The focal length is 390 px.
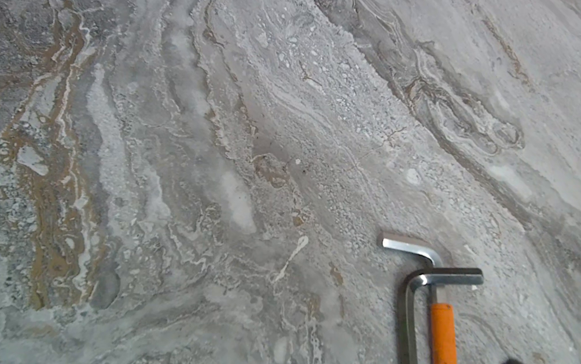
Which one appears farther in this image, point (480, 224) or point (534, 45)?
point (534, 45)

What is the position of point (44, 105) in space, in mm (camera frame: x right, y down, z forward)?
(-122, -36, 198)

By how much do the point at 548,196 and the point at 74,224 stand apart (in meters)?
0.301

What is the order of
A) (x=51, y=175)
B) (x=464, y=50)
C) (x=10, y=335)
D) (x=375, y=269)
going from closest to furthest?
(x=10, y=335) < (x=51, y=175) < (x=375, y=269) < (x=464, y=50)

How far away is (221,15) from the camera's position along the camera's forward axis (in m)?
0.248

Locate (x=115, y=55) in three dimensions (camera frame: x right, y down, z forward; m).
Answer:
(-0.097, -0.066, 0.217)

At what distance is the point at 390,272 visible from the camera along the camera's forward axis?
222 millimetres

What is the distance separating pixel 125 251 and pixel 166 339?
42mm

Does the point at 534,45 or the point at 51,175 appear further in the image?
the point at 534,45

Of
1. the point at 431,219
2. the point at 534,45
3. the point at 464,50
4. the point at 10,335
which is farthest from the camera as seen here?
the point at 534,45

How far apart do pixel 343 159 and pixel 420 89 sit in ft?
0.289

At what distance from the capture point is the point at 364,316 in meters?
0.209

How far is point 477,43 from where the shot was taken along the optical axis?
314 mm

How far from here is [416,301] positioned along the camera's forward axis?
0.725ft

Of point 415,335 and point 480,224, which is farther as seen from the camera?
point 480,224

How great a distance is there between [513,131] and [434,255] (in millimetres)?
133

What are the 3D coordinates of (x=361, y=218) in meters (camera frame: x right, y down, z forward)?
(0.042, 0.020, 0.228)

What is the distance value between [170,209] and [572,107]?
0.333 meters

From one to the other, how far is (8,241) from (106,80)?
87 millimetres

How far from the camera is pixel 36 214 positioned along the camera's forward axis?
0.181 metres

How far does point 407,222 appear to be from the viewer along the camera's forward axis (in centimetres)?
23.6

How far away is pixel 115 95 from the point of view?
21.0cm

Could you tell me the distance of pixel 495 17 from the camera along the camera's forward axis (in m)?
0.333
